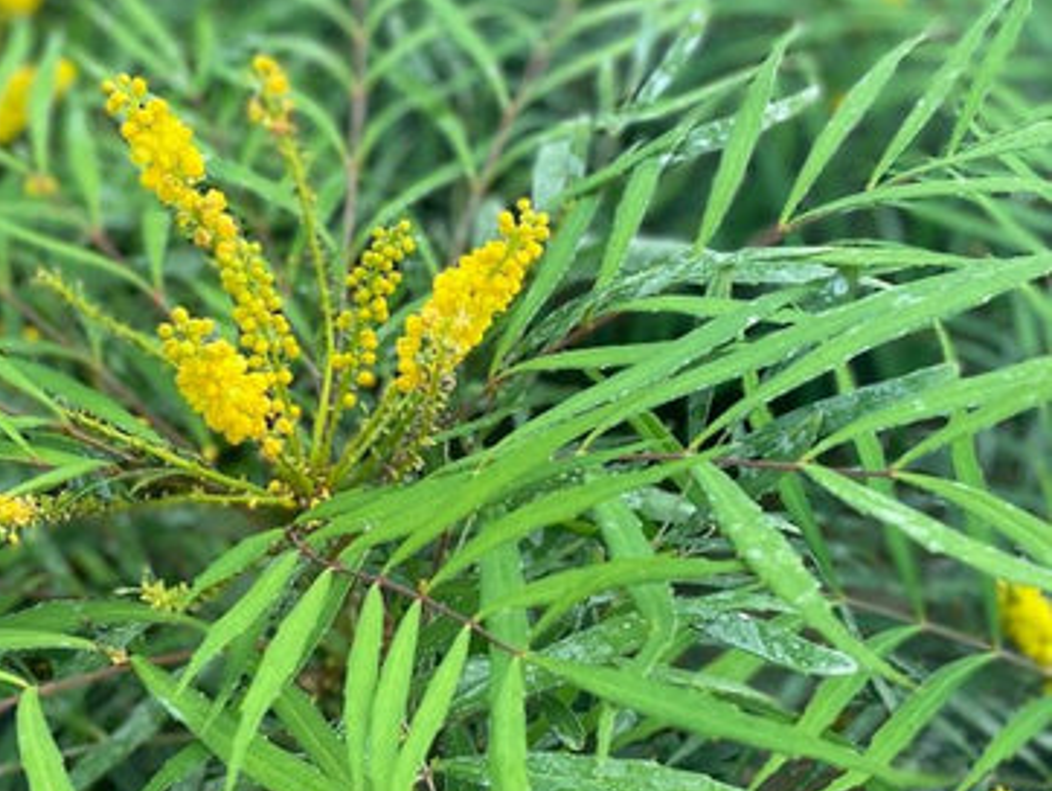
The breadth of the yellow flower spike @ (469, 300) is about 0.015 meters.
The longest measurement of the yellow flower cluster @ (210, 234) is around 0.083 meters.
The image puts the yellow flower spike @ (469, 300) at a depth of 0.598 meters.
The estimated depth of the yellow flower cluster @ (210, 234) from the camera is 0.619 meters.
